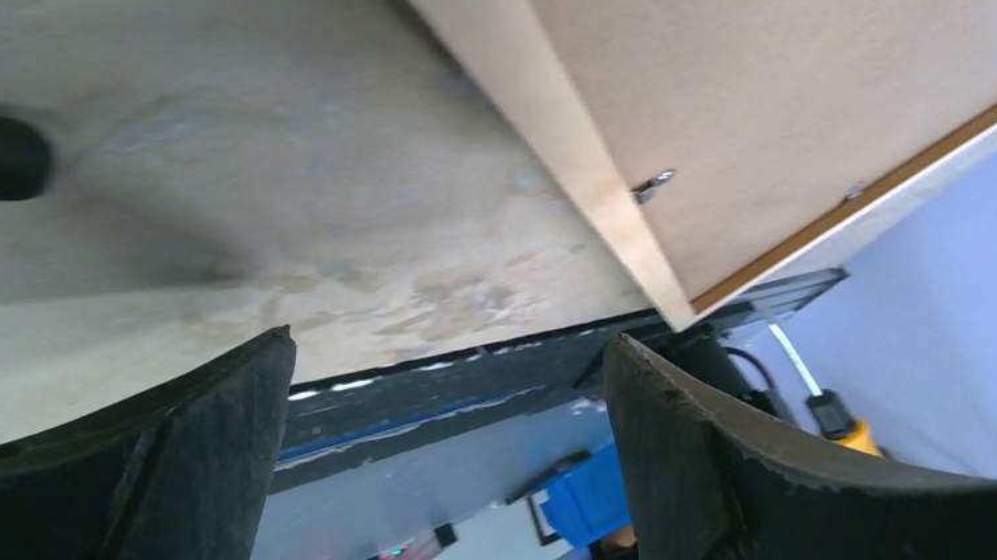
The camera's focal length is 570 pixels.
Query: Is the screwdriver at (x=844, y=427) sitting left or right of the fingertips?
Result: Right.
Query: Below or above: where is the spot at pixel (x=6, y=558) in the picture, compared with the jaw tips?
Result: Below.
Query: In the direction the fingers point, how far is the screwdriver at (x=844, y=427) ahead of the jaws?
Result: 1.6 cm.
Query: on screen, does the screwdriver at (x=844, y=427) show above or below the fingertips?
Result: Below.
